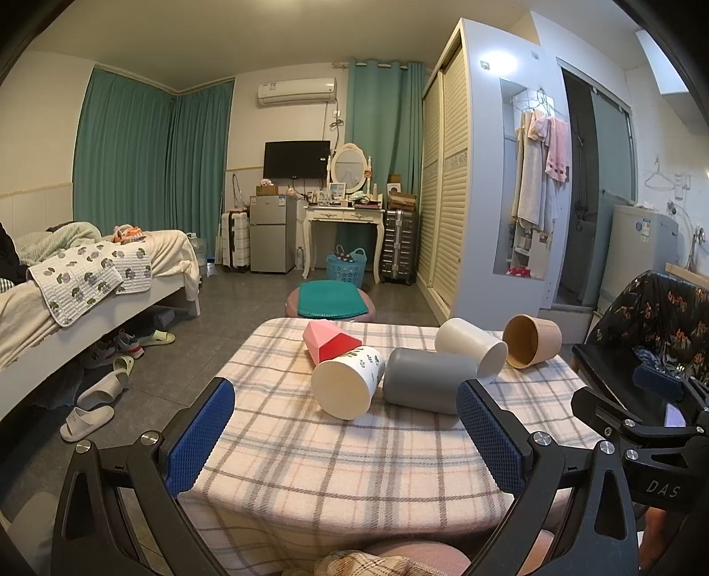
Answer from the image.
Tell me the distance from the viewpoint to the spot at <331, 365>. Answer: Around 0.277 metres.
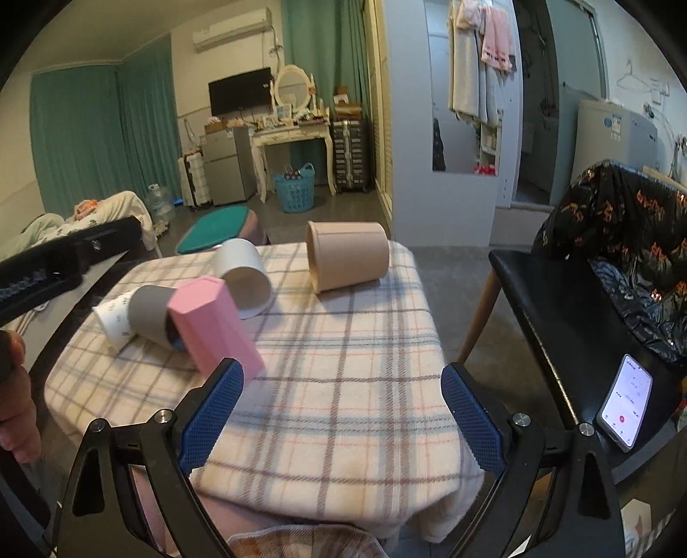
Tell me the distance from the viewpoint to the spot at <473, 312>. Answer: Around 1.018 metres.
